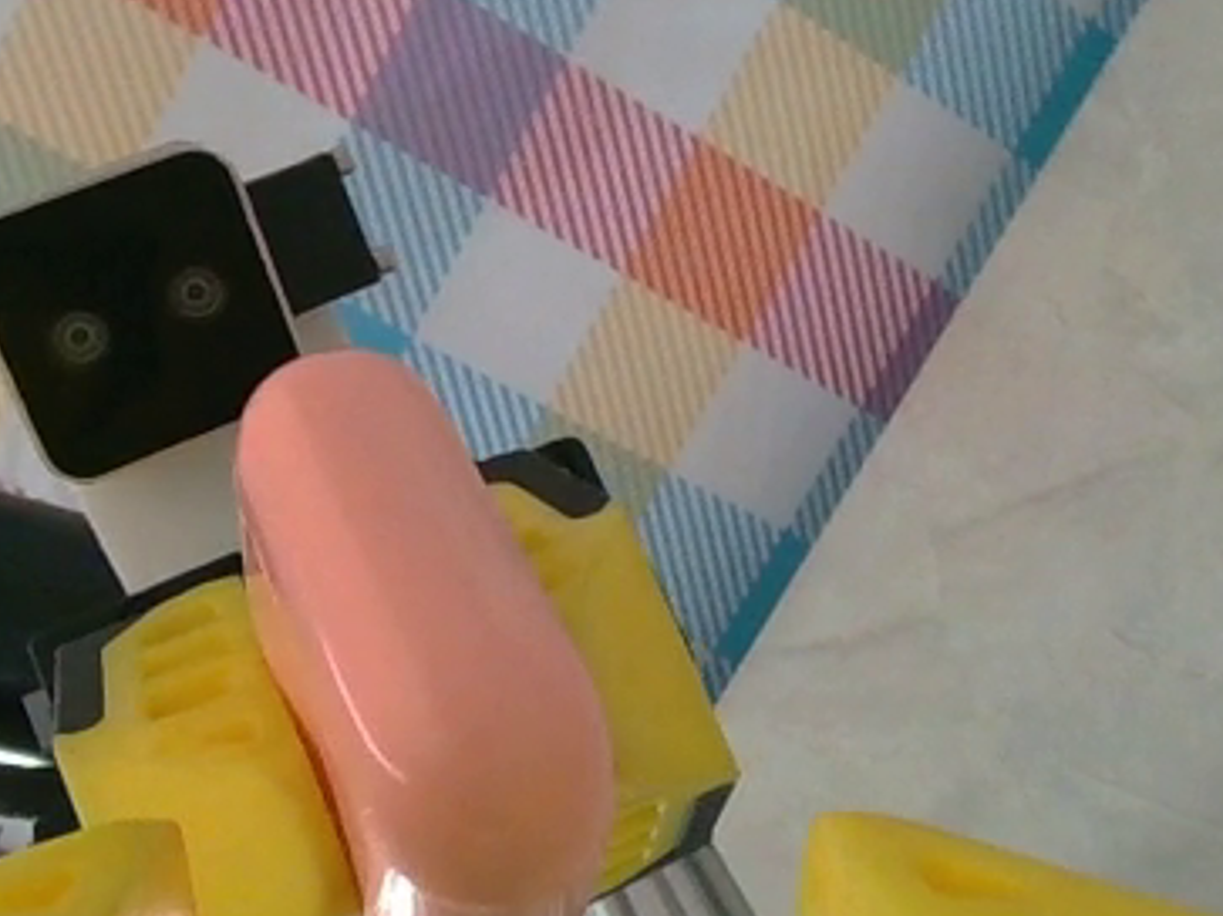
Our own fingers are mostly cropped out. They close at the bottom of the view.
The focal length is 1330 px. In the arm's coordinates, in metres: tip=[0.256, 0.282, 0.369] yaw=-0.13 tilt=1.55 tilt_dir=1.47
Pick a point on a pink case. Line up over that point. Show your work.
Pink case: at (429, 668)
Spot straight below the gripper: right of the image
Gap right in the image ≈ 0.003 m
Gap up in the image ≈ 0.017 m
Image right, in the arm's axes = (cos(yaw), sin(yaw)) = (cos(-0.13), sin(-0.13)) = (0.992, -0.130)
Image up, in the arm's axes = (-sin(yaw), cos(yaw)) = (0.130, 0.992)
Move = gap right · image right + gap up · image up = 0.003 · (0.992, -0.130) + 0.017 · (0.130, 0.992) = (0.005, 0.016) m
Goal = tip + move = (0.256, 0.282) + (0.005, 0.016) = (0.261, 0.298) m
Distance to move = √(0.005² + 0.016²) = 0.017 m
Already lined up (within 0.02 m)? 0.017 < 0.02, so yes
